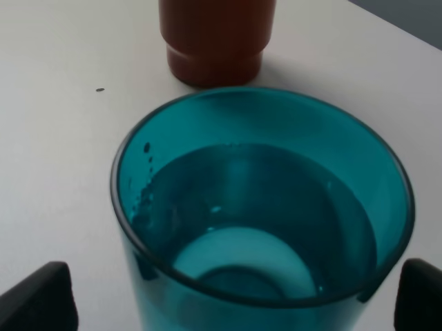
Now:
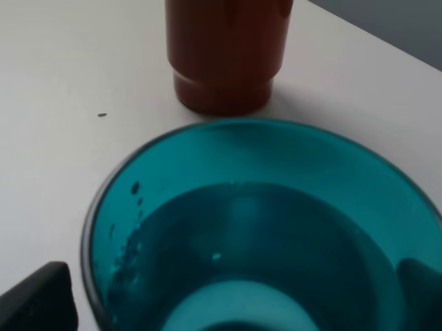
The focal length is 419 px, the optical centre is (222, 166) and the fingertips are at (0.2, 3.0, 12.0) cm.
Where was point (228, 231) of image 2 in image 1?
[225, 186]
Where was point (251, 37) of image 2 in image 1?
[241, 12]
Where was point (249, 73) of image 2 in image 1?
[240, 46]
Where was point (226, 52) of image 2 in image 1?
[218, 26]
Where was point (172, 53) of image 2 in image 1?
[165, 29]
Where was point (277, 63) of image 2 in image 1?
[266, 37]
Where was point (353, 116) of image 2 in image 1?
[339, 84]
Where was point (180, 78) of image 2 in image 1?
[174, 53]
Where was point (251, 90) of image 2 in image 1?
[242, 62]
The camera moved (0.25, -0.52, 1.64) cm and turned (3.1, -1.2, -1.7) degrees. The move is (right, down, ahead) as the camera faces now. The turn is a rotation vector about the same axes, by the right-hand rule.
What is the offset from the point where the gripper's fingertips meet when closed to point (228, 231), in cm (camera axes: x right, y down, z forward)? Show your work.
Match in image 1: (225, 186)
Lens distortion: small
With the camera's turn undone = (225, 186) rotated by (-3.1, 1.2, 1.7) degrees = (233, 209)
Shift in y = 209 - 231 = -22 px
Pixels from centre = 209 - 166 = 43 px
Depth = (focal length · move down - pixels from centre · move ahead) / shift = (419 · (-0.52) - 43 · 1.64) / (-22) = (-217.88 - 70.52) / (-22) = -288.4 / (-22) = 13.1 cm
Right of the camera = (x - centre x) · depth / focal length = (228 - 222) · 13.1 / 419 = 0.2 cm
Down from the camera = (y - centre y) · depth / focal length = (231 - 166) · 13.1 / 419 = 2.0 cm
From the fingertips = (right, down, depth) - fingertips = (0.2, 2.0, 13.1) - (0.2, 3.0, 12.0) = (0.0, -1.0, 1.1) cm
Between the fingers? maybe
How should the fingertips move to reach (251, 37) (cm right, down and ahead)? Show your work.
Match in image 1: (241, 12)
Lens distortion: small
With the camera's turn undone = (241, 12) rotated by (-3.1, 1.2, 1.7) degrees = (254, 38)
Shift in x = 254 - 251 = 3 px, too small to triangulate
Depth by eye ≈ 24.1 cm
Right of the camera = (x - centre x) · depth / focal length = (251 - 222) · 24.1 / 419 = 1.7 cm
Down from the camera = (y - centre y) · depth / focal length = (37 - 166) · 24.1 / 419 = -7.4 cm
From the fingertips = (right, down, depth) - fingertips = (1.7, -7.4, 24.1) - (0.2, 3.0, 12.0) = (1.5, -10.4, 12.1) cm
Between the fingers? no
